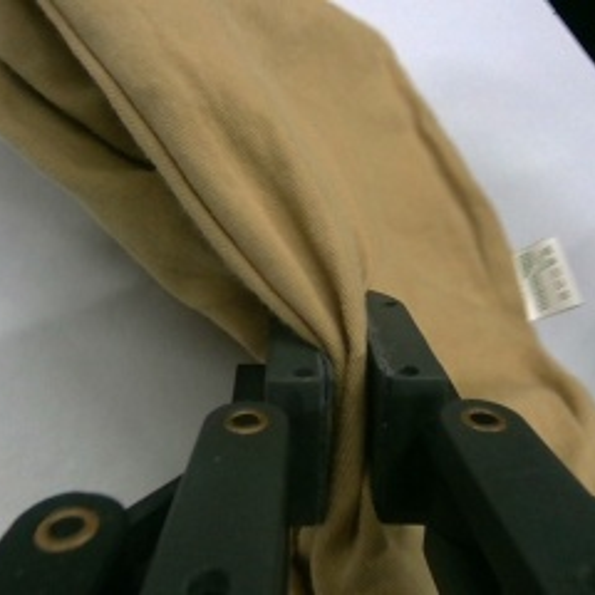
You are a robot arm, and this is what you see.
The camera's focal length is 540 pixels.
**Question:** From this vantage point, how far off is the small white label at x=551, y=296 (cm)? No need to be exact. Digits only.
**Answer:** 18

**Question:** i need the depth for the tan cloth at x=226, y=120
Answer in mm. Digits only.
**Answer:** 85

